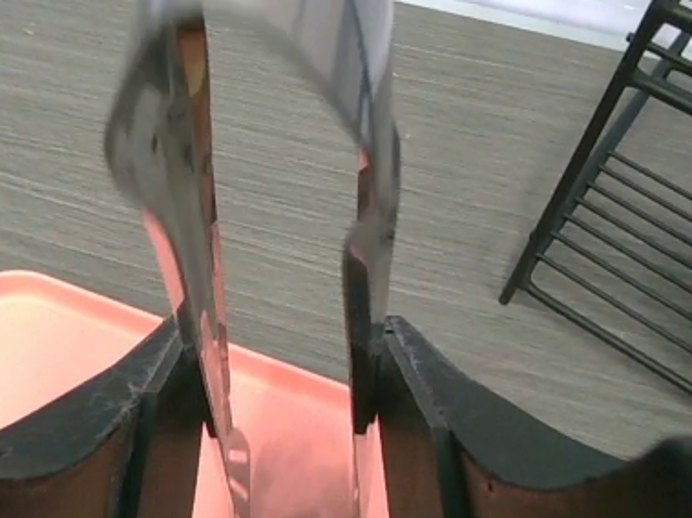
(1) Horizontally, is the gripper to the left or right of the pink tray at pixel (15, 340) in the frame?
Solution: right
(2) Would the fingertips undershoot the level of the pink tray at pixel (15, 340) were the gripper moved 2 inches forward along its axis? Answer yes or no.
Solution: yes
